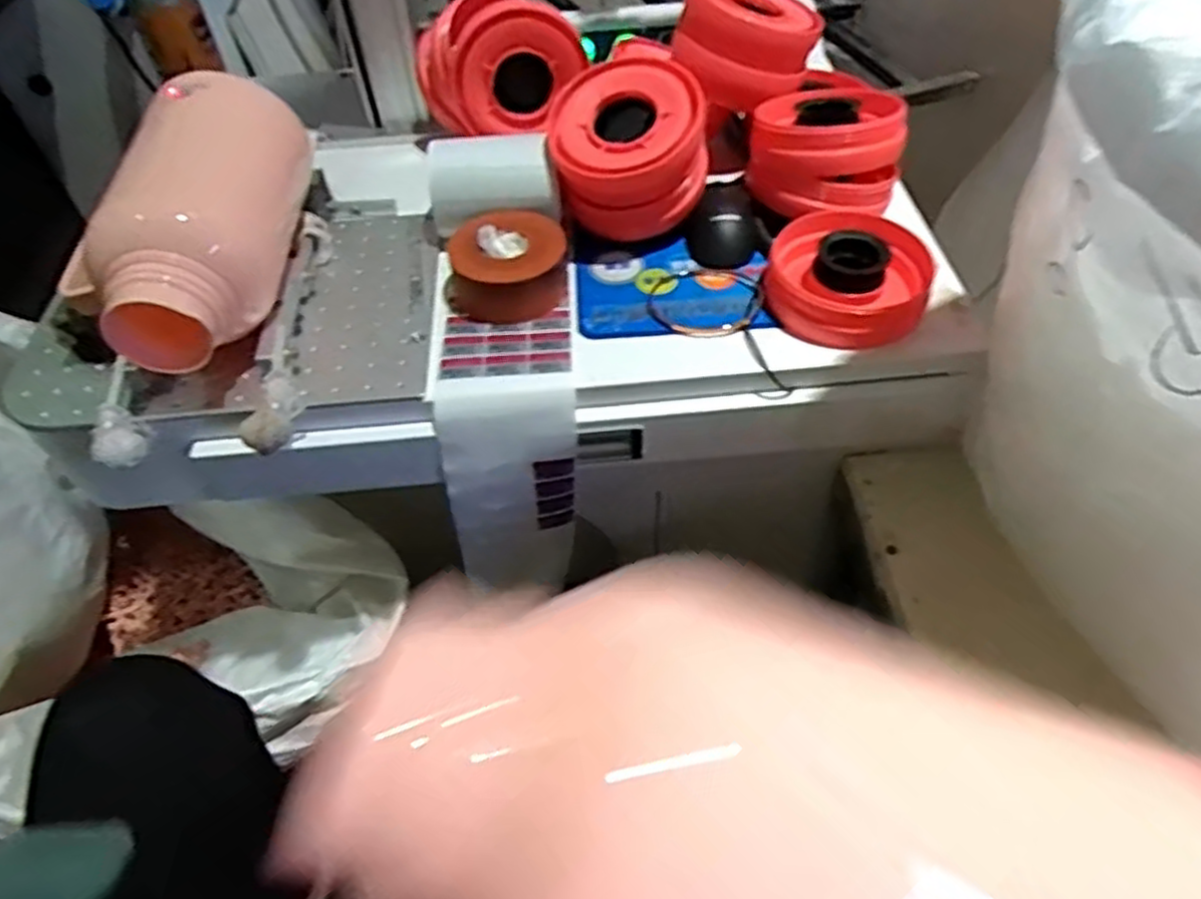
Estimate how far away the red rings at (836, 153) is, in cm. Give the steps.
Edges: (747, 142), (907, 142)
Actual span ≈ 14.1 cm
Apparent span = 907 − 747 = 160 px
Focal length ≈ 780 px
Distance from the camera = focal length × actual span ÷ apparent span = 780 × 14.1 ÷ 160 = 68.7 cm
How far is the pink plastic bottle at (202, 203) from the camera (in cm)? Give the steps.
Edges: (272, 91), (130, 363)
Actual span ≈ 22.7 cm
Apparent span = √((272 − 130)² + (363 − 91)²) = 307 px
Distance from the camera = focal length × actual span ÷ apparent span = 780 × 22.7 ÷ 307 = 57.7 cm
